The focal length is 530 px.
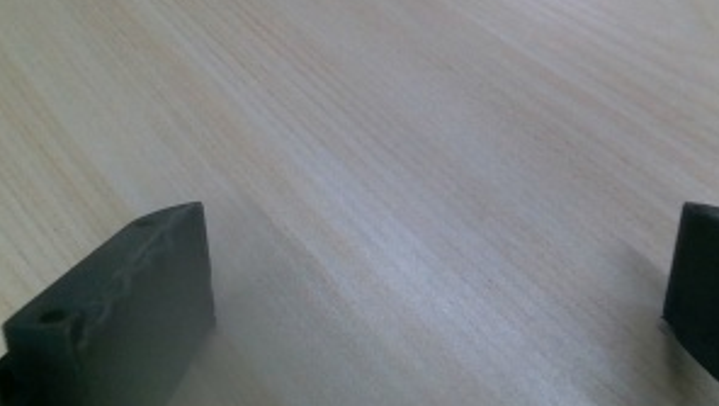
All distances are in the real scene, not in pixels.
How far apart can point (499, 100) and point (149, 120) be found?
82mm

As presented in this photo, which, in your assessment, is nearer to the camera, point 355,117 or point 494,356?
point 494,356

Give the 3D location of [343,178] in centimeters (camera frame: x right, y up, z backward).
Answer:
(-0.3, 0.5, -11.6)

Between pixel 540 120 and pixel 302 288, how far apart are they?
0.066 metres

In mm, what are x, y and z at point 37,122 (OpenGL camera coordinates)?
(-75, 19, -127)

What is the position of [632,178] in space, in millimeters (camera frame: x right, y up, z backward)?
(60, 5, -112)

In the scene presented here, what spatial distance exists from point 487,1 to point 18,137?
0.393ft

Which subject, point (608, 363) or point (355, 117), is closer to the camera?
point (608, 363)

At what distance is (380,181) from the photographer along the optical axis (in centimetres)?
11.5

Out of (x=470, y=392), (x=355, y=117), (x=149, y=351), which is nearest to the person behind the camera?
(x=149, y=351)

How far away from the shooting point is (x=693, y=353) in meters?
0.088

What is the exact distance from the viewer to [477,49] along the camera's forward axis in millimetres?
131

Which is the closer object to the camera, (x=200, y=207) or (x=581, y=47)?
(x=200, y=207)

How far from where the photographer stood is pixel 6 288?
10.8cm

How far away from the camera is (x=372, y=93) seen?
126 mm

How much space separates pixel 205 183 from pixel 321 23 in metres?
0.053

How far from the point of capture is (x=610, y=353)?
95 millimetres

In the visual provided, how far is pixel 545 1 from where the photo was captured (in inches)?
5.44

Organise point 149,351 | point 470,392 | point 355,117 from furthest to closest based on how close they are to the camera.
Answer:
point 355,117 → point 470,392 → point 149,351

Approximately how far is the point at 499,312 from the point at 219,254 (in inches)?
2.24

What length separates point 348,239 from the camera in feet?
0.358

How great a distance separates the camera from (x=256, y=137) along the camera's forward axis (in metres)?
0.122
